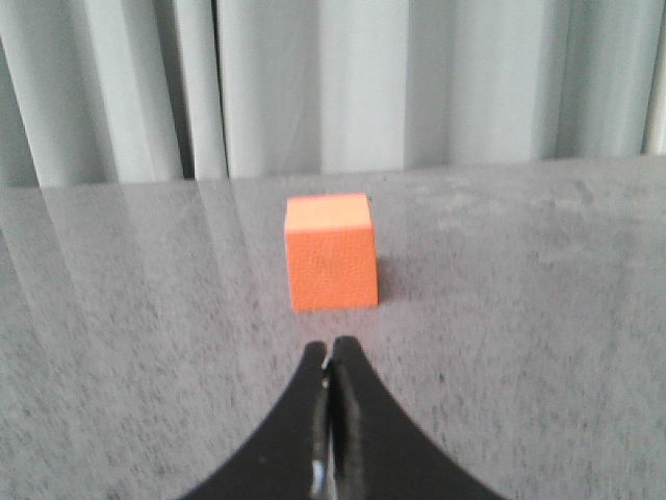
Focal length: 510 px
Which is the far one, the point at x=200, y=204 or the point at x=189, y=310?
Looking at the point at x=200, y=204 and the point at x=189, y=310, the one further back is the point at x=200, y=204.
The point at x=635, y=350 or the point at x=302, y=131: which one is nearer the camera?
When the point at x=635, y=350 and the point at x=302, y=131 are compared by distance to the camera, the closer is the point at x=635, y=350.
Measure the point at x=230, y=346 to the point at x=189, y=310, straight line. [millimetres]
distance from the point at x=230, y=346 to the point at x=189, y=310 is roughly 58 mm
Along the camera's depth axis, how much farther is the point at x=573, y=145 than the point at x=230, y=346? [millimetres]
Behind the point at x=230, y=346, at a greater camera distance, sits the point at x=573, y=145, by 334 mm.
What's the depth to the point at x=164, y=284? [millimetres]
In this image, the depth of the point at x=164, y=284 is roughly 403 mm.
